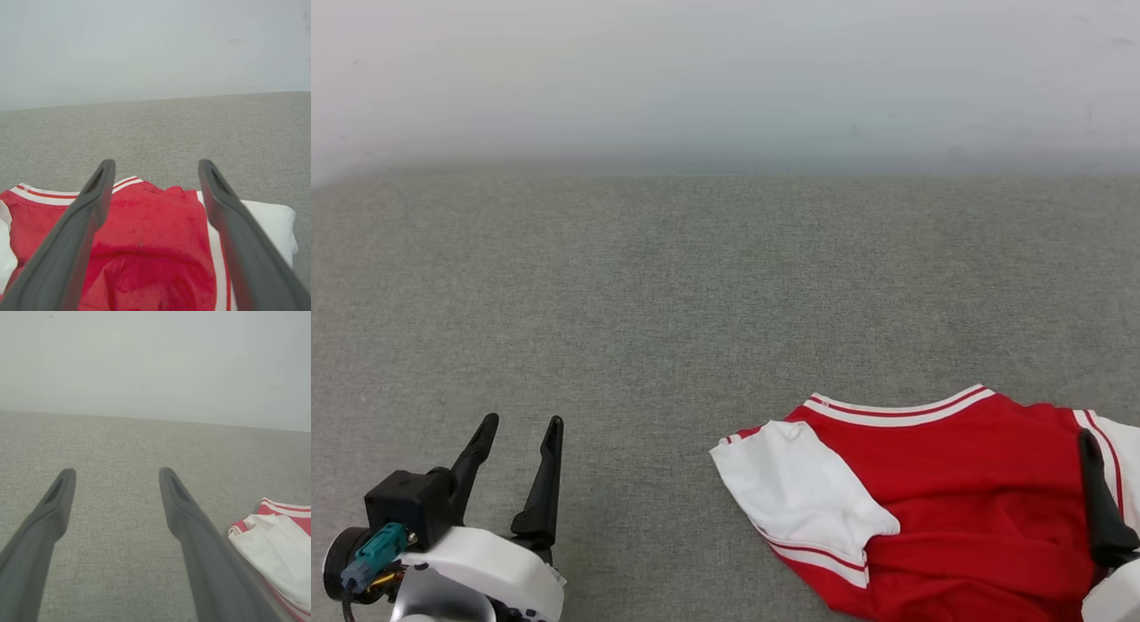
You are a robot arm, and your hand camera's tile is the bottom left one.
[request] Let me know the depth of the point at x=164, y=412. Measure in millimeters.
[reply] roughly 639 millimeters
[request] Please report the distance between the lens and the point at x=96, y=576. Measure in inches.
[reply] roughly 7.1 inches
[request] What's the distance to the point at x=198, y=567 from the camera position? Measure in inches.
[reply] roughly 2.6 inches
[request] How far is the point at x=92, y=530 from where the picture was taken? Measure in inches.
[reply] roughly 8.3 inches
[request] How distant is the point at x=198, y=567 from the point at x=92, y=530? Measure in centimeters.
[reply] roughly 16.7 centimeters
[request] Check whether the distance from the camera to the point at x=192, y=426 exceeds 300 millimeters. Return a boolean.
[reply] true
